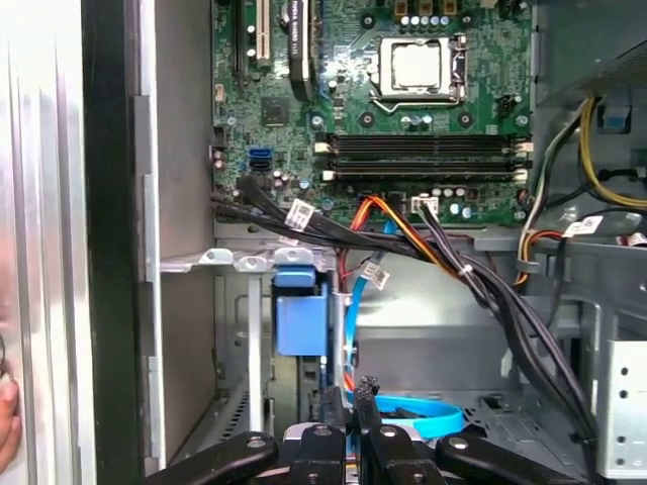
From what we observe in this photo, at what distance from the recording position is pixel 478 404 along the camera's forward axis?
328mm

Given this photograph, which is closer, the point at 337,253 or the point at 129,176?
the point at 129,176

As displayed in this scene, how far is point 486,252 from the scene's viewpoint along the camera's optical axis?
322 millimetres

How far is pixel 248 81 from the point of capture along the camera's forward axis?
12.13 inches

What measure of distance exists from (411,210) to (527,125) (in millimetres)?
115

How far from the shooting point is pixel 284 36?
304mm

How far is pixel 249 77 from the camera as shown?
308mm

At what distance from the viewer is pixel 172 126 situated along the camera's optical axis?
0.772 feet

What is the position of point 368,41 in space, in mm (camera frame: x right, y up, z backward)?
(34, 158, -305)

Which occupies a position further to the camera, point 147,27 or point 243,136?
point 243,136

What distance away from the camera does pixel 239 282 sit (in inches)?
13.12

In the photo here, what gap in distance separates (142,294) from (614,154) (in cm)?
35.4

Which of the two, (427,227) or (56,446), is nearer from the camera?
(427,227)

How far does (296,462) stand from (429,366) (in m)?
0.263

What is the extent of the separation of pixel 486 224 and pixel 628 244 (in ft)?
0.313

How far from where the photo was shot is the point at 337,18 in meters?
0.305

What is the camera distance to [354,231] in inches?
9.67

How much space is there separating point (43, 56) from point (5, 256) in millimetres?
173

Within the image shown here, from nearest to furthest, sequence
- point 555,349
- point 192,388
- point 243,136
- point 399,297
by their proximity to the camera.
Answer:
point 555,349 → point 192,388 → point 243,136 → point 399,297

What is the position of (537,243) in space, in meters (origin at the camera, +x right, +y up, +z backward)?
(0.153, 0.003, -0.284)

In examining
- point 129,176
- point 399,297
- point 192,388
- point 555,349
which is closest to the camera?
point 129,176

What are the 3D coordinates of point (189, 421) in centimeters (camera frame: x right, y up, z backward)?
(-8.6, -11.2, -25.4)

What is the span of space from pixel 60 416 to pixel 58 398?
0.65 inches
